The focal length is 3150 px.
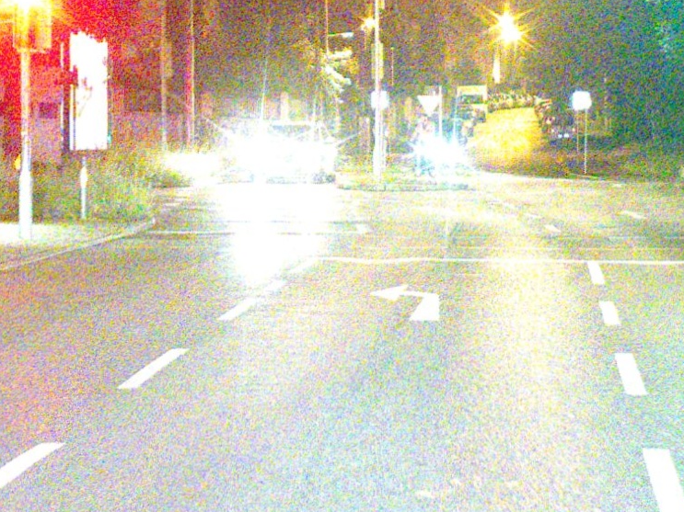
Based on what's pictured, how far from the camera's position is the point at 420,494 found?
13.3 meters

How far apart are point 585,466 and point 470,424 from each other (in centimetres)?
201

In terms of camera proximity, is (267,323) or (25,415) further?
(267,323)

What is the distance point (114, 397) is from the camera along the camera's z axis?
17.7 m

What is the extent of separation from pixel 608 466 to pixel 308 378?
5.15 m

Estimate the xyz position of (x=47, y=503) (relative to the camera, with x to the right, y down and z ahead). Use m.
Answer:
(-1.19, 0.99, 12.73)

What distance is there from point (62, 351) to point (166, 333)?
2226 mm

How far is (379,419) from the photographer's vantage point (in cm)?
1651

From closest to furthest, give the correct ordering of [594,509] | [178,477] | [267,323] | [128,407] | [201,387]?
[594,509] < [178,477] < [128,407] < [201,387] < [267,323]

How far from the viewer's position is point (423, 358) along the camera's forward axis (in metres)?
20.7

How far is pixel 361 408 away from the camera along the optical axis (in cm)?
1711

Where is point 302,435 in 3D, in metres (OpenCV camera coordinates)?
(-0.20, 0.88, 15.68)

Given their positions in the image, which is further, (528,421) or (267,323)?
(267,323)

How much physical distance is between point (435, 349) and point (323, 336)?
168cm

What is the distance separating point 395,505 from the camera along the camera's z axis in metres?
12.8

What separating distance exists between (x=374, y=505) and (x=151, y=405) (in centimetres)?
440

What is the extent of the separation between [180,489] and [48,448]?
171 centimetres

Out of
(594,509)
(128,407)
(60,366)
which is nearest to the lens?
(594,509)

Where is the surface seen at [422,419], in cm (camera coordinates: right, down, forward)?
(42, 85, 1656)

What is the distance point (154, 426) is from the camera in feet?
52.4

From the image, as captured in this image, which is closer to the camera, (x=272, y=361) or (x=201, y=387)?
(x=201, y=387)

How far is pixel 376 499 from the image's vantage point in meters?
13.1

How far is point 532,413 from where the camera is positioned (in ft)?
55.5
